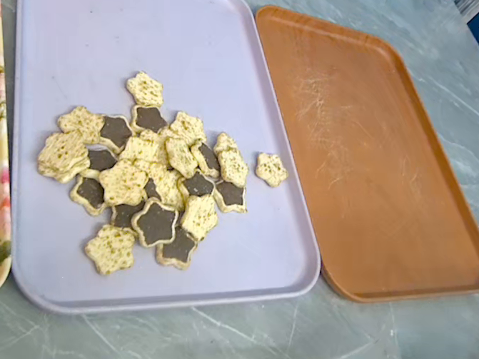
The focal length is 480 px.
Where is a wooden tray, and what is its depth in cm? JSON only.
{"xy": [401, 245], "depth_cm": 44.5}
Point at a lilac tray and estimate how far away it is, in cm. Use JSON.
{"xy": [116, 16], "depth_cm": 41.5}
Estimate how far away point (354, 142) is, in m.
0.489
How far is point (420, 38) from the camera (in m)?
0.698
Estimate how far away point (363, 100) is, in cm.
53.7
